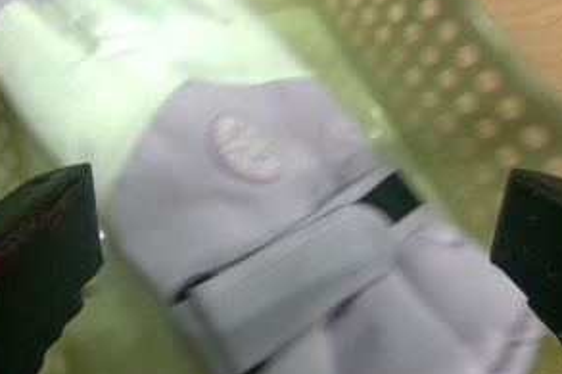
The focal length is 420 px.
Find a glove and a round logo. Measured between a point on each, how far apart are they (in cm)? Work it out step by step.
Glove: at (334, 298), depth ~ 13.2 cm
Round logo: at (246, 148), depth ~ 14.6 cm
Difference in the image plane ~ 5.6 cm
Depth difference = 14.6 - 13.2 = 1.4 cm
Total distance = sqrt(difference in the image plane**2 + depth difference**2) = sqrt(5.6**2 + 1.4**2) = 5.8 cm
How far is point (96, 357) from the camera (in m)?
0.17
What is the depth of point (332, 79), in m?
0.25
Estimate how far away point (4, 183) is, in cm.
16.3
